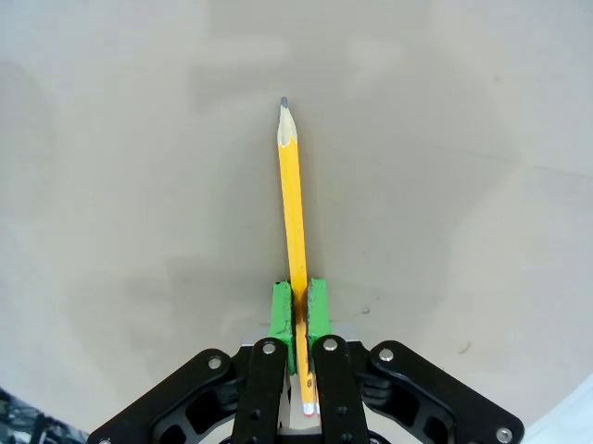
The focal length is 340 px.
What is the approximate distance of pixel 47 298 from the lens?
0.16 meters

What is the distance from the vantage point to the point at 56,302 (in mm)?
164

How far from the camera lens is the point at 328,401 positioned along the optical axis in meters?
0.08

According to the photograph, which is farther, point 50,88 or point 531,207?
point 531,207

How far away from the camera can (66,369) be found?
200 mm

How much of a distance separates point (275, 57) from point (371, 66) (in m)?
0.03

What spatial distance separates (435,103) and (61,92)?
0.498ft

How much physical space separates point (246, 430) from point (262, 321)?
0.328ft

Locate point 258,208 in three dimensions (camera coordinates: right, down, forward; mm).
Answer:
(-16, -8, 137)

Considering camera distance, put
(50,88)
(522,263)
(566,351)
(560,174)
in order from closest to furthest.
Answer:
(50,88) < (560,174) < (522,263) < (566,351)

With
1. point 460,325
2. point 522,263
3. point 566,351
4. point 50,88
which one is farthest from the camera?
point 566,351

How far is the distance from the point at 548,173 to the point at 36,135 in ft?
0.79

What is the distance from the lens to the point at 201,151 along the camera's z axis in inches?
4.90

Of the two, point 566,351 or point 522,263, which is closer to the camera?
point 522,263

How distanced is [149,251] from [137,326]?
0.06m

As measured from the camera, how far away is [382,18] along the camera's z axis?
10.0 centimetres

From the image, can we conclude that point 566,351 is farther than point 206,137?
Yes

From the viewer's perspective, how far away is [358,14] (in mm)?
100

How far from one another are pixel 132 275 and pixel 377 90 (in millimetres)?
140

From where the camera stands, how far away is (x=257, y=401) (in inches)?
3.16

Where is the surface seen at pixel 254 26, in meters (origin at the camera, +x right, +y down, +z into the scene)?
(-0.015, -0.071, 0.102)

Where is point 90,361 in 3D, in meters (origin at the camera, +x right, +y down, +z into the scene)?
(-0.146, 0.094, 0.192)

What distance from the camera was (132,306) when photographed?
165 millimetres
